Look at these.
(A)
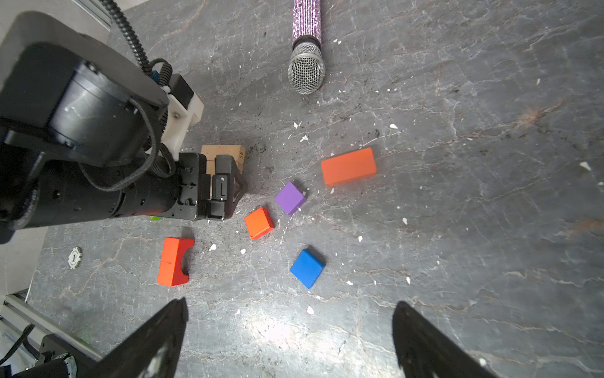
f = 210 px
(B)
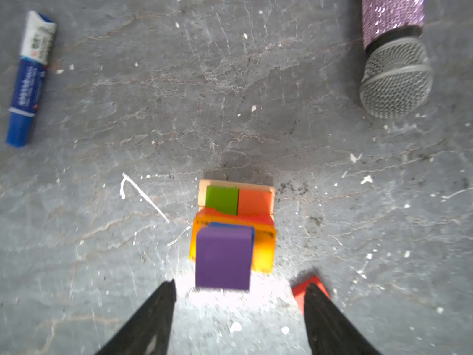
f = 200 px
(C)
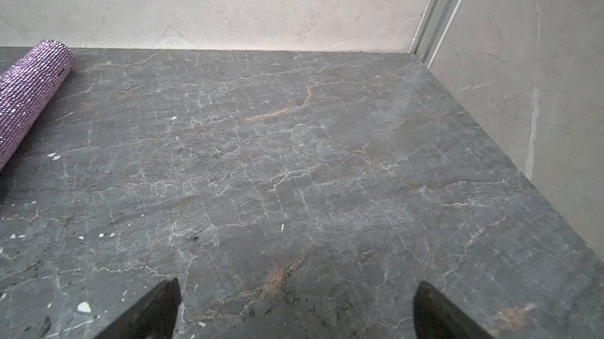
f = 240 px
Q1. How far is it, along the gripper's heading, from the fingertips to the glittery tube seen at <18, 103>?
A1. 16.1 centimeters

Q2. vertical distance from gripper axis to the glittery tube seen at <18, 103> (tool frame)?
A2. 2.7 centimeters up

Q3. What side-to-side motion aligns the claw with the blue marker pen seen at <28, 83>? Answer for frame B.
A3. 21.4 centimeters to the left

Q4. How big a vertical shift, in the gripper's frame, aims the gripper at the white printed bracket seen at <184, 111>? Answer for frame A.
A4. 5.4 centimeters up

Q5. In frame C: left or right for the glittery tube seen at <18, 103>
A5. left

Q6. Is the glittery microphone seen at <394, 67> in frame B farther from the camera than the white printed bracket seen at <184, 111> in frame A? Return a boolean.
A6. false

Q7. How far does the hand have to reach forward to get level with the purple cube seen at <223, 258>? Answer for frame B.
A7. 1.4 centimeters

